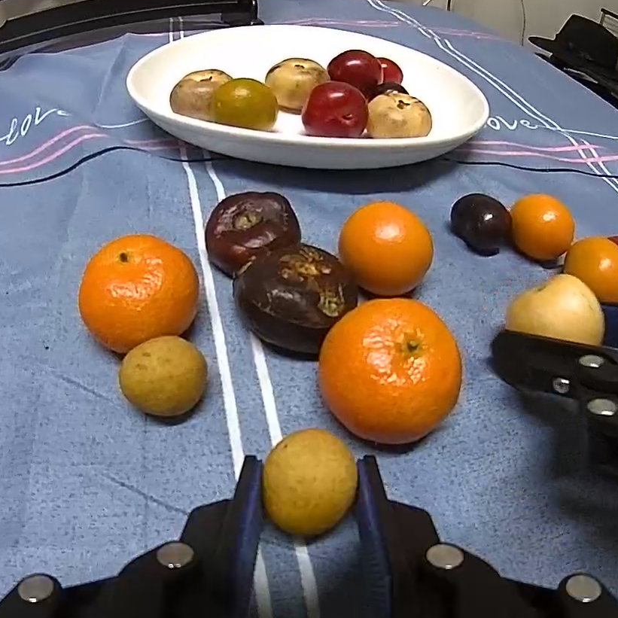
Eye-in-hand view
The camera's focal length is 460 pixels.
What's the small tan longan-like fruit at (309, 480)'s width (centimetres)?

2.3 centimetres.

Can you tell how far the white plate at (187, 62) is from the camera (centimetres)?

31.6 centimetres.

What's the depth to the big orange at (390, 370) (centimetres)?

12.8 centimetres.

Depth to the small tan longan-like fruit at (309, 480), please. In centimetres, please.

10.8 centimetres.

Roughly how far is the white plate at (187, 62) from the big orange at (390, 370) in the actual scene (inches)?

12.9 inches.

